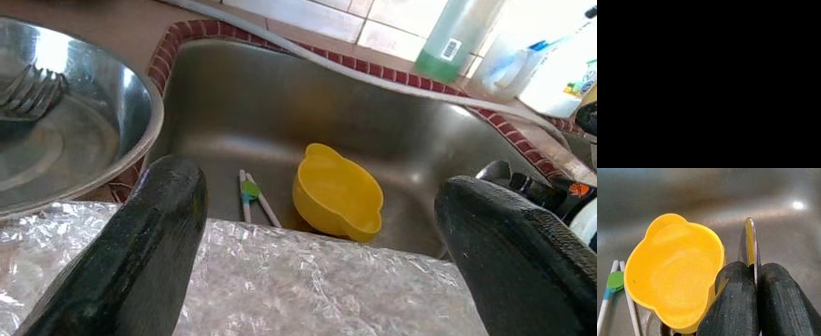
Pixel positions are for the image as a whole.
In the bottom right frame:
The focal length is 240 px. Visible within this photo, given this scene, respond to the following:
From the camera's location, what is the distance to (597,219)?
31.2cm

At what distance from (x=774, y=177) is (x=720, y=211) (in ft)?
0.263

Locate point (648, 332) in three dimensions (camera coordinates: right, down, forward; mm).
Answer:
(-67, 89, 264)

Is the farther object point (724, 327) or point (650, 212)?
point (650, 212)

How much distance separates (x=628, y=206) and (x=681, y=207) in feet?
0.213

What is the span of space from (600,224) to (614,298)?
0.323 feet

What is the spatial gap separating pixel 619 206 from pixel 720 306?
0.894 feet

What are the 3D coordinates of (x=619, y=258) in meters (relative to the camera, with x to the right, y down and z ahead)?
(-0.117, 0.009, 0.318)

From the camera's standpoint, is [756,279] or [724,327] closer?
[724,327]

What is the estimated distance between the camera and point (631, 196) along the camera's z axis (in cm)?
29.1

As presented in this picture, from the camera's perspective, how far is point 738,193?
11.28 inches

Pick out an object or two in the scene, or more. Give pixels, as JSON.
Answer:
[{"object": "yellow cup", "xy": [675, 271]}, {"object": "thin metal utensil", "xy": [749, 241]}]

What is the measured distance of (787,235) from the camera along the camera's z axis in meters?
0.289

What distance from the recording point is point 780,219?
0.295 m

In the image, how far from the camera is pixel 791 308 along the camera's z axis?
2.45 inches

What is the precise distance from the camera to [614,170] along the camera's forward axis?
264mm

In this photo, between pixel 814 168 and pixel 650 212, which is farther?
pixel 650 212

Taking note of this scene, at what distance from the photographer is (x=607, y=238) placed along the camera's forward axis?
1.058 feet
